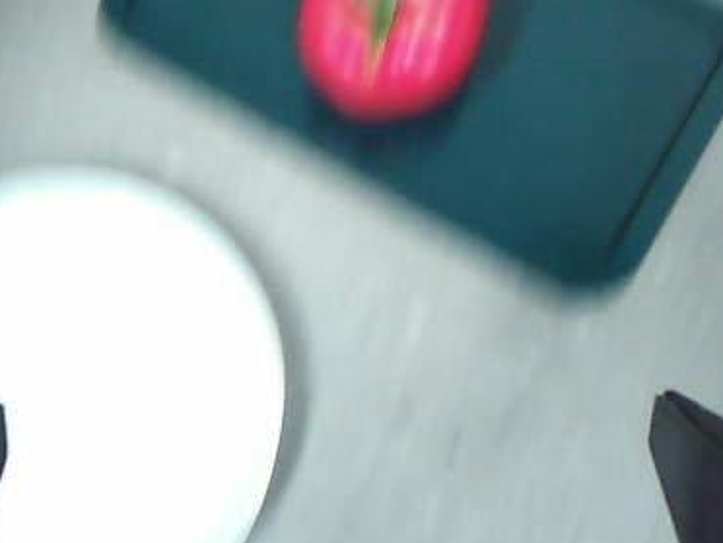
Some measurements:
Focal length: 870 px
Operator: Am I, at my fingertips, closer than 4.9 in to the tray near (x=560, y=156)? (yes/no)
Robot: no
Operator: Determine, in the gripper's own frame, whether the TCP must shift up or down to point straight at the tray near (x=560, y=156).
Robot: down
